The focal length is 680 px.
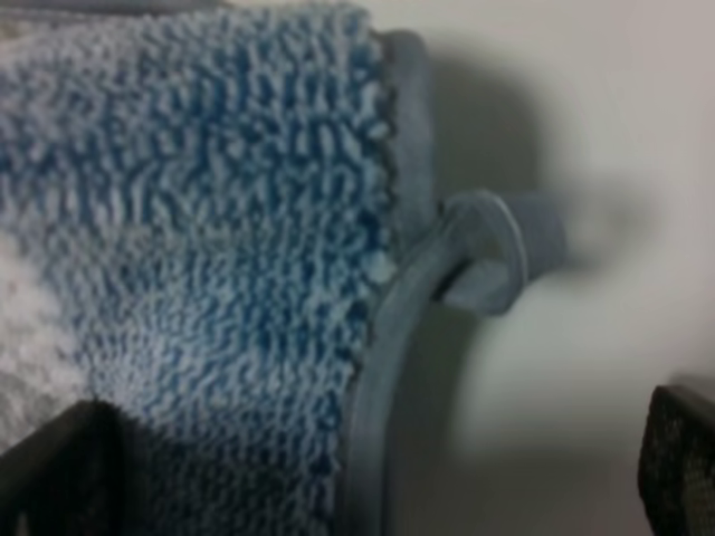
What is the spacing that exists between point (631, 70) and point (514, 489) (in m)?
0.08

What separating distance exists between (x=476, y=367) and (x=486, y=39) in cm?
6.0

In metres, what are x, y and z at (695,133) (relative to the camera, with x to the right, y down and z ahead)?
(0.058, -0.024, 0.120)

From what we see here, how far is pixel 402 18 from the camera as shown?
0.388 feet

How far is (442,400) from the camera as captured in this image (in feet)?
0.43

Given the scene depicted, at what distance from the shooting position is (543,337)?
5.06 inches

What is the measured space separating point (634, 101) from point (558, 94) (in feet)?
0.04

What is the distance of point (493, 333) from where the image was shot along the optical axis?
0.13m

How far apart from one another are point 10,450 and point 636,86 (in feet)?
0.38

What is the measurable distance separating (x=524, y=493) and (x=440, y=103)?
7.7cm

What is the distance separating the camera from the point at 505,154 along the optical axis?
12.2 cm

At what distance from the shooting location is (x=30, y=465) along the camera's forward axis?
0.314 ft

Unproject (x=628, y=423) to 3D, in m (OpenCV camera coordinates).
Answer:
(0.051, 0.029, 0.131)

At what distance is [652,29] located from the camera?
11.7 cm

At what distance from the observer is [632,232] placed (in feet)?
0.41

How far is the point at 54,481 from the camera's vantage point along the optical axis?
0.10m

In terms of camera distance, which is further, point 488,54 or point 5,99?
point 488,54

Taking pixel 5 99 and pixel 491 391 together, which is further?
pixel 491 391

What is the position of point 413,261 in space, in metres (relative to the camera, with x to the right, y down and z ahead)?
(0.007, -0.001, 0.092)

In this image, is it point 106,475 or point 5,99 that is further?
point 106,475
